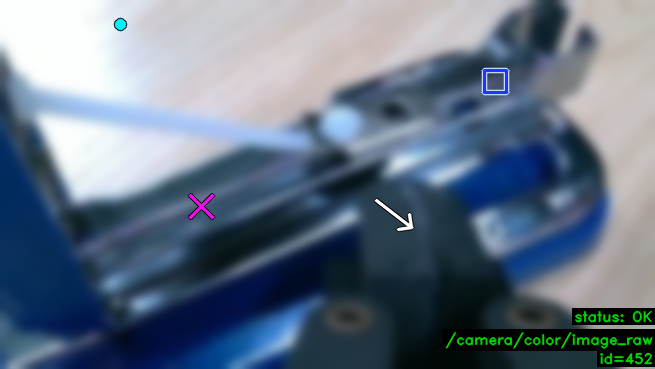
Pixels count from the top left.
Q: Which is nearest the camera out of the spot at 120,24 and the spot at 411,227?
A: the spot at 411,227
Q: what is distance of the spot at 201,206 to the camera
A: roughly 9.8 cm
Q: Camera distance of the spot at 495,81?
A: roughly 11.0 cm
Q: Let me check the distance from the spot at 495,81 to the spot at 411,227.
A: roughly 4.7 cm
